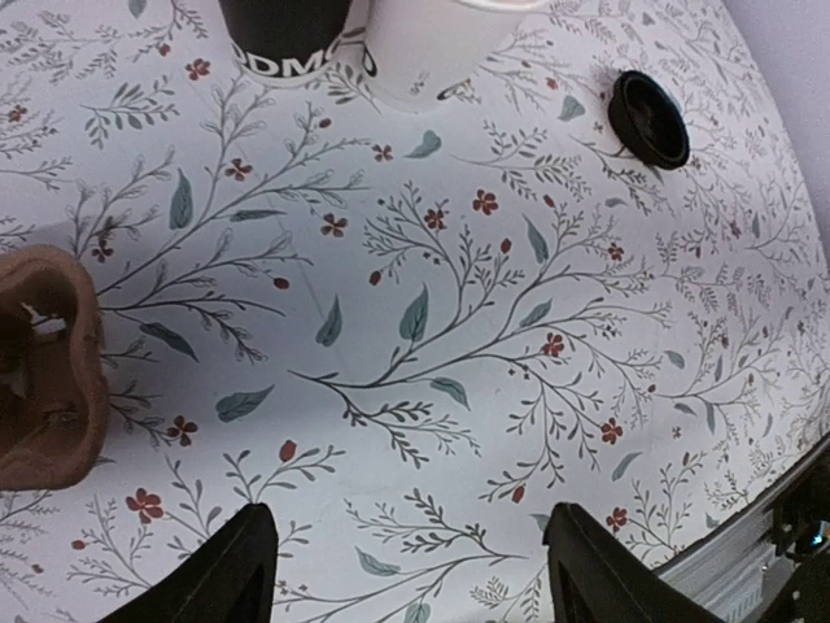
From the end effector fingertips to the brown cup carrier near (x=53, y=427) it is 0.184 meters.
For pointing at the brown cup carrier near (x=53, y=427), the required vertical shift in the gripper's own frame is down.
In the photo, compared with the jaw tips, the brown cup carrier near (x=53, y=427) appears higher.
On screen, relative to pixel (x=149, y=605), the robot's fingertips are higher.
